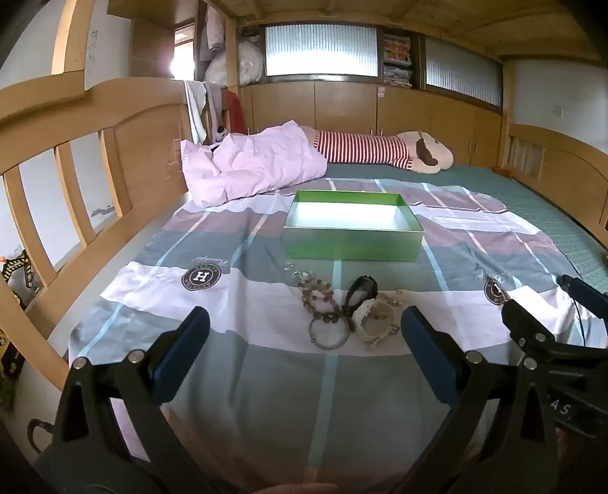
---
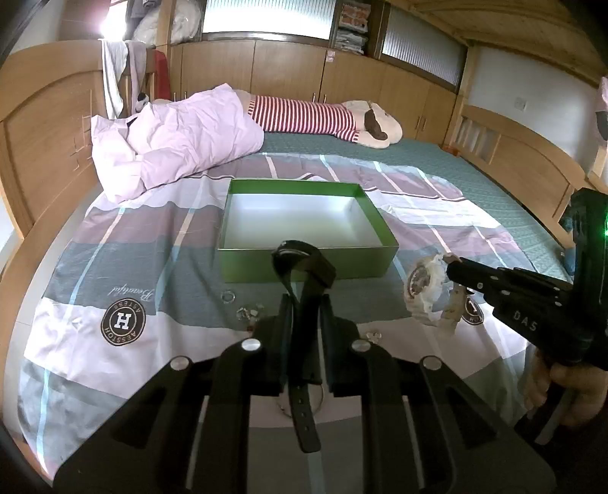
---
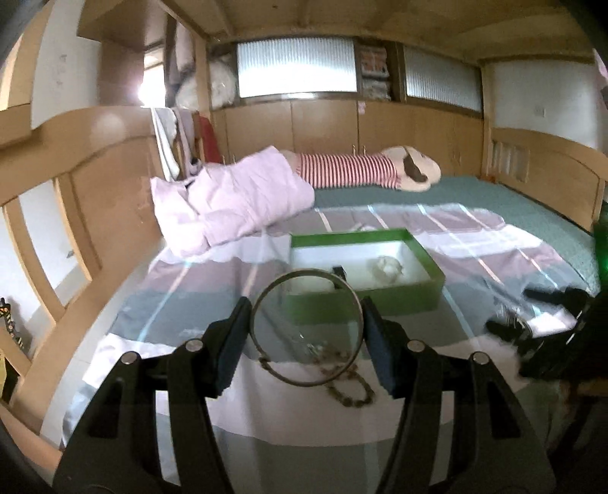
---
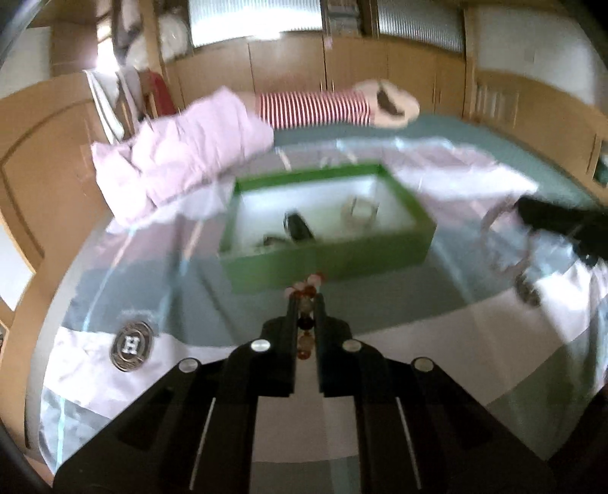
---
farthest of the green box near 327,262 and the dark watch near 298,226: the dark watch
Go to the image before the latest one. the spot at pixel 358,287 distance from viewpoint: 45.3 cm
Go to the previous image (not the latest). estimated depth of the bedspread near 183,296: 44.7 cm
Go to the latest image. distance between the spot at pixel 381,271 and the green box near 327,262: 8.2 cm
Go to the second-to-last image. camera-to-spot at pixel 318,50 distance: 104.7 cm
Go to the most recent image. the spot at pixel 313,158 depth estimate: 63.2 cm
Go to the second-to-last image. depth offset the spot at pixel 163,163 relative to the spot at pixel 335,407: 42.0 cm
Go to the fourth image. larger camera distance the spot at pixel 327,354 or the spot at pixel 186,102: the spot at pixel 186,102
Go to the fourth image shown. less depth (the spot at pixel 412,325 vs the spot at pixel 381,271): the spot at pixel 412,325
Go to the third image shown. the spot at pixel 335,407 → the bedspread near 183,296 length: 37.9 cm
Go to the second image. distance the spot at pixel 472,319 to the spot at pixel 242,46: 138.6 cm
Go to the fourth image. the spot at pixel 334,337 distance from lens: 8.1 cm
